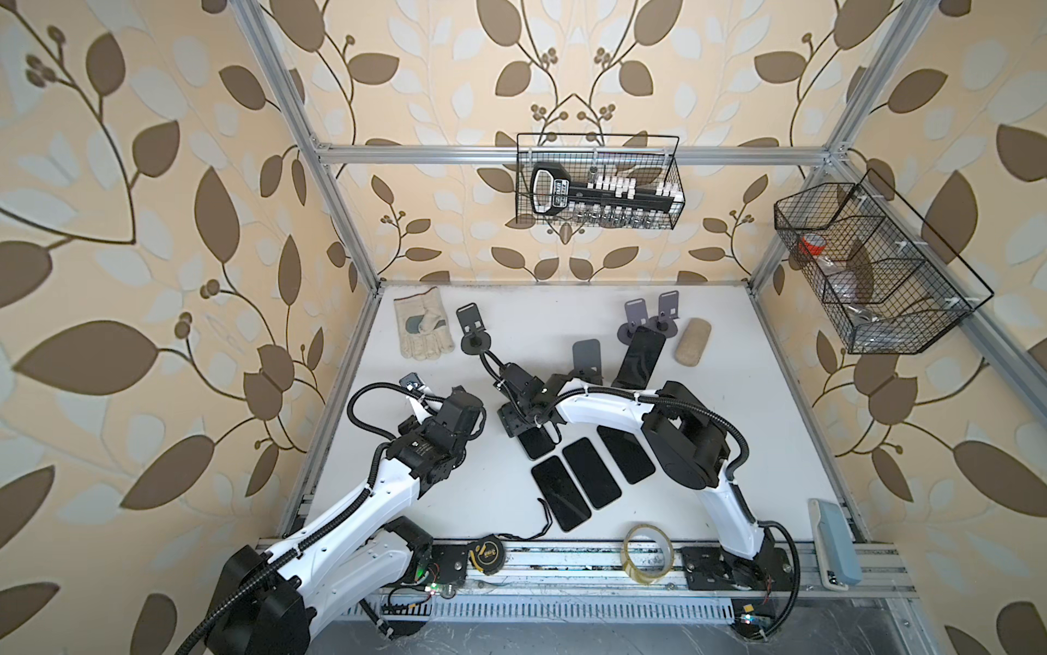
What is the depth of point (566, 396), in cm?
65.2
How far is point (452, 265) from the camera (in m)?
1.214
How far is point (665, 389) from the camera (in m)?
0.567
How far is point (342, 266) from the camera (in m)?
1.115
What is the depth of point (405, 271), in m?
1.236
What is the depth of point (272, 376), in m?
0.813
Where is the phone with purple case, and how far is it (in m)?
(552, 479), 0.866 m
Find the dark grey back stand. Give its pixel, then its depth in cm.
(476, 340), 109.7 cm
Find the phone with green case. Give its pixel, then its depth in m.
(582, 456), 0.889 m
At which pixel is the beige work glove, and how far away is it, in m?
(421, 319), 1.124 m
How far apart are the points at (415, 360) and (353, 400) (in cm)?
34.9
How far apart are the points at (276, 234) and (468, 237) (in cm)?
46.0
